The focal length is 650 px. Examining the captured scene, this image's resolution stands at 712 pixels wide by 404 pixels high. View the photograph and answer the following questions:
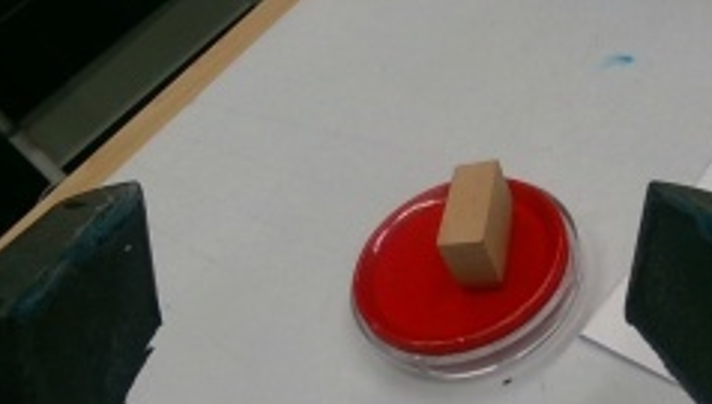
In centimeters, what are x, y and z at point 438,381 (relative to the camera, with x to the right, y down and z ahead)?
(2.7, 5.8, 20.6)

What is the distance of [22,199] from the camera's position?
5.346 feet

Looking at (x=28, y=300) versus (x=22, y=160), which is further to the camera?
(x=22, y=160)

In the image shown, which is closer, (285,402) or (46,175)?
(285,402)

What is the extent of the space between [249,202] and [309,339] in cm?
10.7

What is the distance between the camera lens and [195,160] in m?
0.384

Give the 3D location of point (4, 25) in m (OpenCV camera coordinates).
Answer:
(-0.783, -0.390, 1.487)

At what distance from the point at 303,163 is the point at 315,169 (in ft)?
0.038

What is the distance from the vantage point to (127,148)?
0.484 meters

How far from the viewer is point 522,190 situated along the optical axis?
229 millimetres

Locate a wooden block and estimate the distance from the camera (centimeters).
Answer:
(474, 222), 19.7 centimeters

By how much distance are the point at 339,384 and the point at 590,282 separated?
9.1cm

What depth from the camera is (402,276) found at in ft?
0.748

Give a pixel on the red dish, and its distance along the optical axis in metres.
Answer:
(405, 294), 0.221 metres

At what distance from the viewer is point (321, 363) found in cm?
23.3

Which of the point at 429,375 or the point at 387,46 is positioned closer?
the point at 429,375

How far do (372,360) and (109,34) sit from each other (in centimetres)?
162.3

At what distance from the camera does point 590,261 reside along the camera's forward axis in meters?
0.214

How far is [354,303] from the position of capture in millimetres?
226
